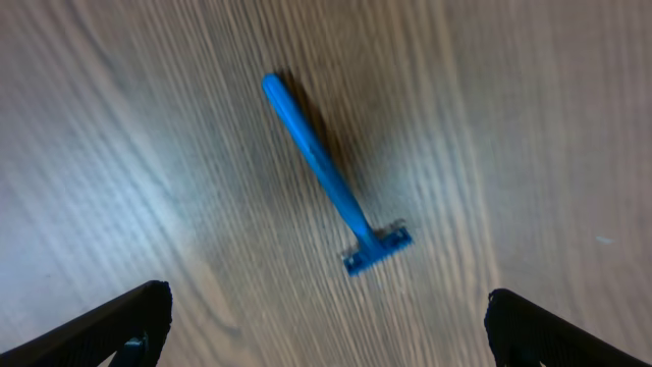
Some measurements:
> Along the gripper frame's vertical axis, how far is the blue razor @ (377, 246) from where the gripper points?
The gripper should go 36 mm down.
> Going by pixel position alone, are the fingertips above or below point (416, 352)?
In the picture, the fingertips are above point (416, 352).
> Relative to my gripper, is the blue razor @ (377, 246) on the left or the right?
The blue razor @ (377, 246)? right.
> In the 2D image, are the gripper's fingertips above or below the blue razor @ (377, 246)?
The gripper's fingertips appear below the blue razor @ (377, 246) in the 2D image.
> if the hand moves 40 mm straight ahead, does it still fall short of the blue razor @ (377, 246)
Yes
